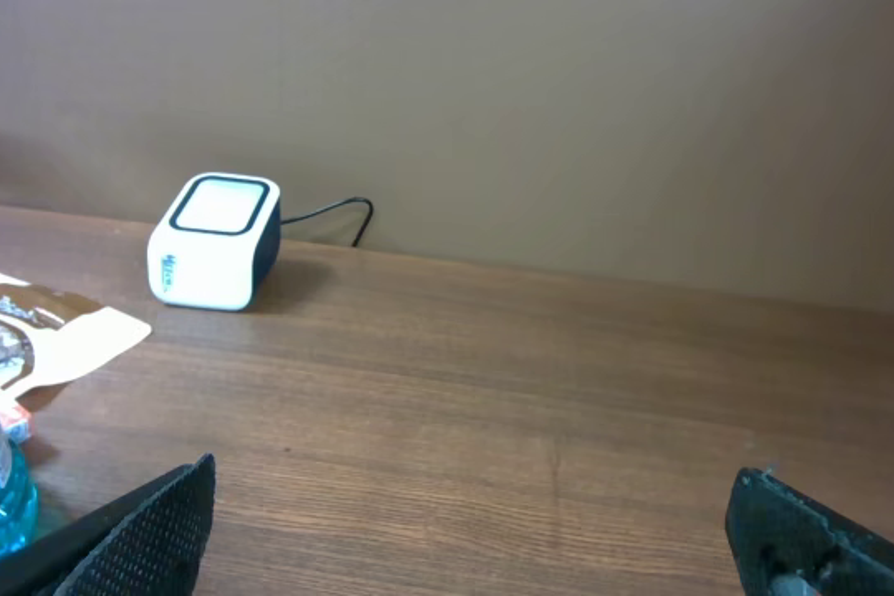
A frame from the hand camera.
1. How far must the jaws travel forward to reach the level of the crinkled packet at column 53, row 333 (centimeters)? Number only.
26.9
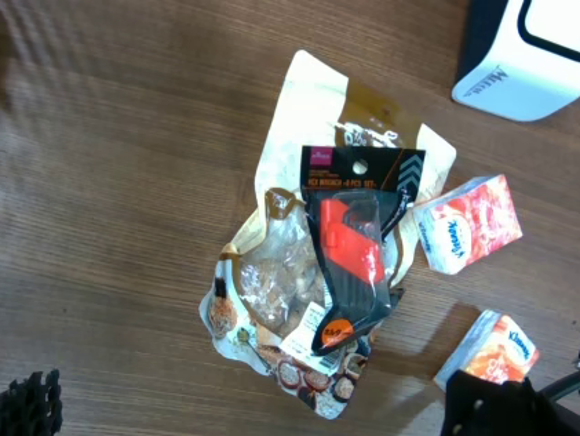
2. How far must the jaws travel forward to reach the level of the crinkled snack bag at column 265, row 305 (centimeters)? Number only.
17.3
